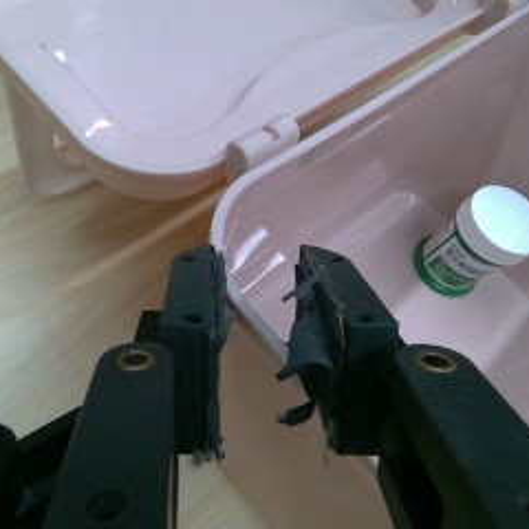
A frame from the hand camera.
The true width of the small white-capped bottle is 3.2 centimeters.
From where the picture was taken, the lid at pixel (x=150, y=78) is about 18.4 centimeters away.
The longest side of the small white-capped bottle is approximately 6.4 centimeters.
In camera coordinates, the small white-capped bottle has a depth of 23.1 centimeters.
